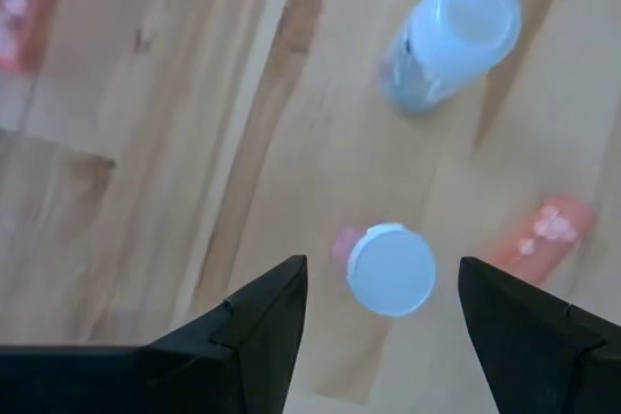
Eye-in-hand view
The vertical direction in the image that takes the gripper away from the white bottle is down.
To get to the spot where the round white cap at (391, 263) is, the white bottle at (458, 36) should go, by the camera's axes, 2 cm left, 7 cm down and 1 cm back.
